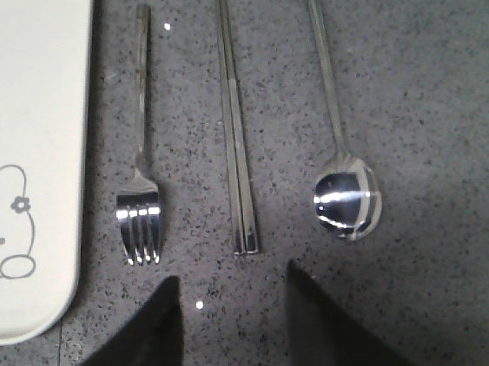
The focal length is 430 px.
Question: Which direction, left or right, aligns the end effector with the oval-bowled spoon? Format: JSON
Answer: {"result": "right"}

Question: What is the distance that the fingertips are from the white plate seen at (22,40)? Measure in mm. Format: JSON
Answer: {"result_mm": 270}

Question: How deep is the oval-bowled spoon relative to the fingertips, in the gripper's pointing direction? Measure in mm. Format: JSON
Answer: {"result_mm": 127}

